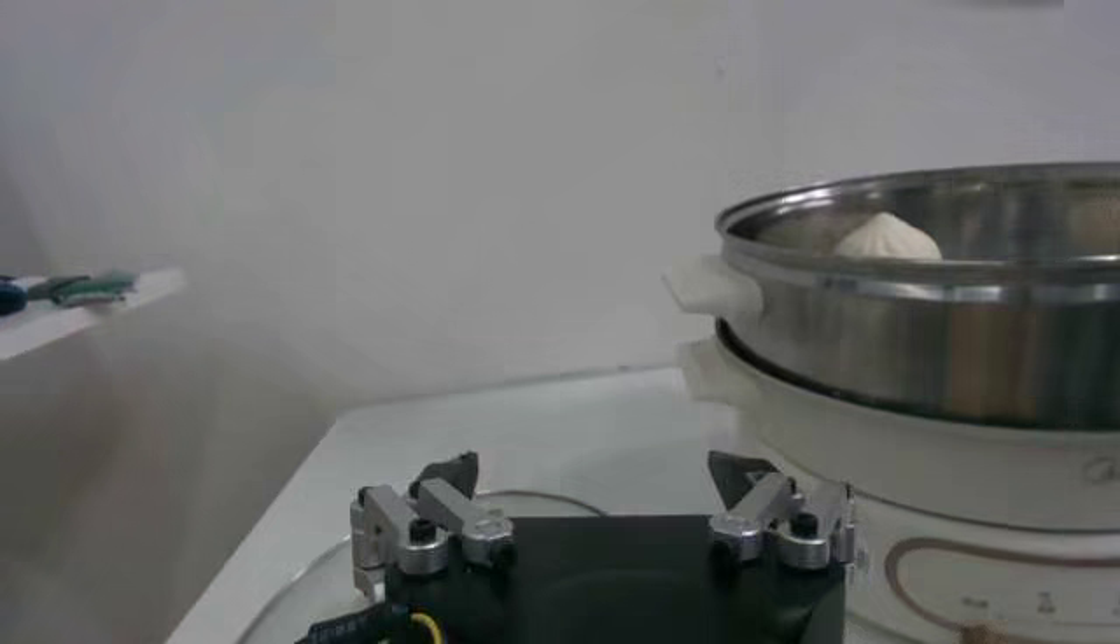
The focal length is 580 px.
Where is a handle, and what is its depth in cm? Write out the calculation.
Pixel: (713, 289)
Opposite edges: (667, 287), (760, 287)
Apparent size = 760 - 667 = 93 px
Physical size: about 5.5 cm
Distance = focal length * physical size / apparent size = 580 * 5.5 / 93 = 34.3 cm
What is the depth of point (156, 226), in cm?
65.0
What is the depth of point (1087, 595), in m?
0.253
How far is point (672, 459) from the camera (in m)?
0.507
